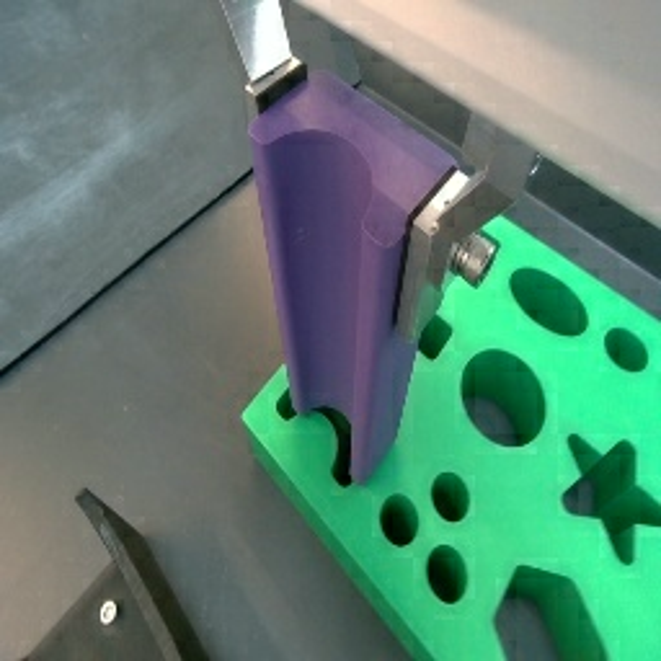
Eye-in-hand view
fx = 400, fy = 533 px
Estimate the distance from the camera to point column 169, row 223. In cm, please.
39.5 centimetres
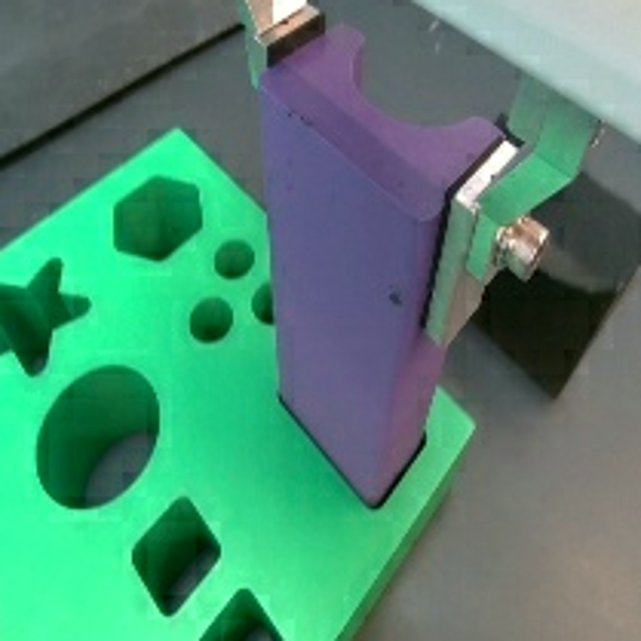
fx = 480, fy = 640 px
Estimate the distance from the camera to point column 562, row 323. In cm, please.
25.9 centimetres
